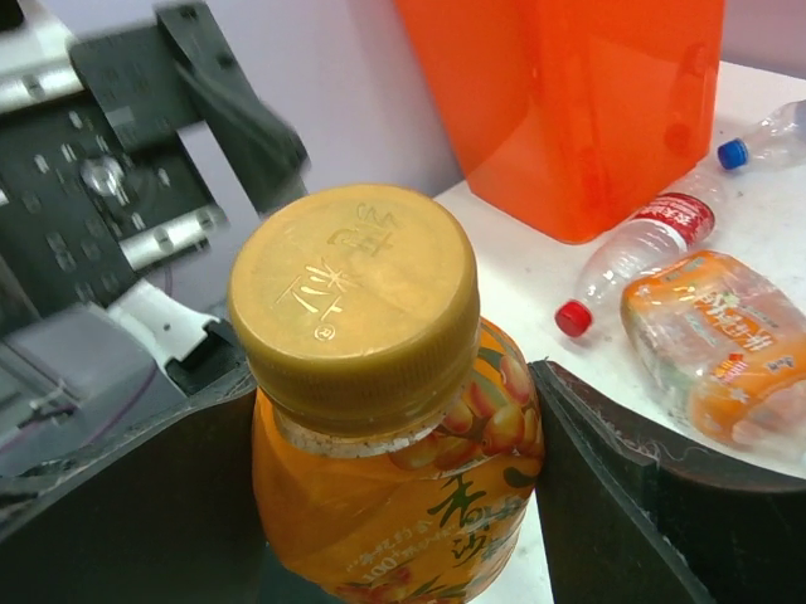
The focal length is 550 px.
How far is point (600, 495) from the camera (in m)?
0.088
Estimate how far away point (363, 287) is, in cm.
7.8
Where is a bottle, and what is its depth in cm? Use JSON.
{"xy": [399, 434], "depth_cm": 8.8}
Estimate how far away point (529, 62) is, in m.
0.464
